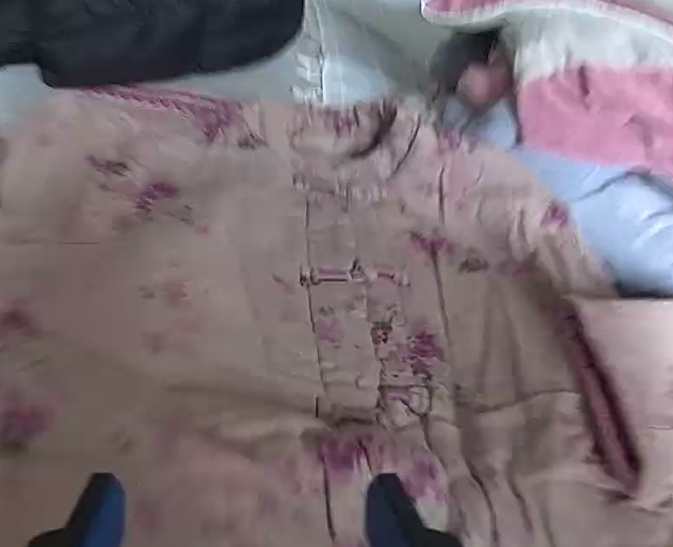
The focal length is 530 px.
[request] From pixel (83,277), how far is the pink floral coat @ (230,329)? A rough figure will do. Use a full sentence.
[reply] A string stretched from pixel (83,277) to the pink floral coat @ (230,329) would measure 90 mm.
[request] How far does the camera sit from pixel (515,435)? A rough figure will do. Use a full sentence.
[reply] The z-distance from the camera to pixel (515,435) is 297 mm.
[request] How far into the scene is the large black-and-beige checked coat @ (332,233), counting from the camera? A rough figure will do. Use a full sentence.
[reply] This photo doesn't show any large black-and-beige checked coat.
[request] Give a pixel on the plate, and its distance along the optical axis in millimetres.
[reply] I can't answer that: there isn't a plate in the photo.
